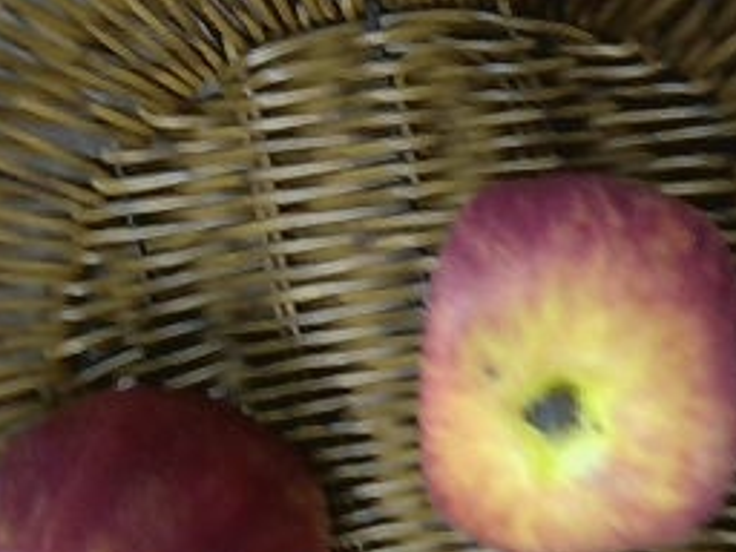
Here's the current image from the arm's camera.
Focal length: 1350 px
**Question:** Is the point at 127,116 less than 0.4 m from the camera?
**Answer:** Yes.

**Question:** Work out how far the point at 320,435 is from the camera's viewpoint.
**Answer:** 30.0 cm.

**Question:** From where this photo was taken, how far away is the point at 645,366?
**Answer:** 22.6 cm.

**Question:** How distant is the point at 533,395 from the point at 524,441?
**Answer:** 0.9 cm.

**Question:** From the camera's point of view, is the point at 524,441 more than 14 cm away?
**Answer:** Yes.

